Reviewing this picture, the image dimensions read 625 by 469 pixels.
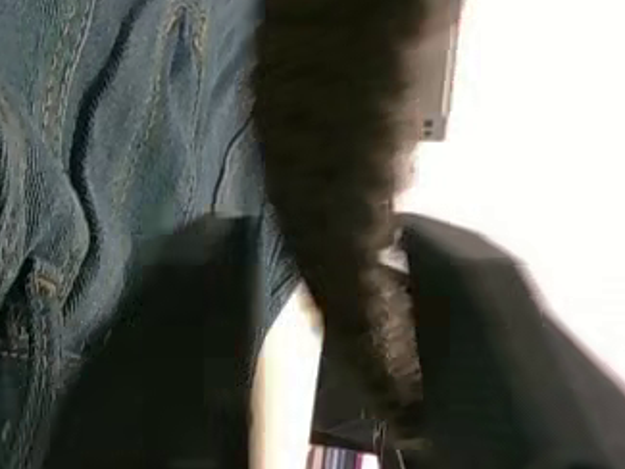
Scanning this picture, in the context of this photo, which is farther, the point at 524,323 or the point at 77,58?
the point at 77,58

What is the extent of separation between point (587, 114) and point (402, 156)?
88.9cm

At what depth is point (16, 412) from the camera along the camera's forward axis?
0.455 feet

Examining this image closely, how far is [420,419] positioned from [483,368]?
0.014 m

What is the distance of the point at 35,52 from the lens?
6.16 inches

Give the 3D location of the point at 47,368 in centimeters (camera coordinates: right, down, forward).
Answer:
(-5.2, 2.6, 14.5)

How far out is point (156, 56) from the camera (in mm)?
229

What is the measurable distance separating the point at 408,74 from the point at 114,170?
143 millimetres

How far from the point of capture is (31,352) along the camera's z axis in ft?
0.468

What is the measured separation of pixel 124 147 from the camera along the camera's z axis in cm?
21.1

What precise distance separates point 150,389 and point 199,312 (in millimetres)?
10

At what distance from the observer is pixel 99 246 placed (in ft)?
0.614

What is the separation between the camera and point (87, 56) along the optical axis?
184 mm

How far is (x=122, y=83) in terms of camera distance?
205 mm

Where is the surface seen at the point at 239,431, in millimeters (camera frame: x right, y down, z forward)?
(-7, 18, 68)
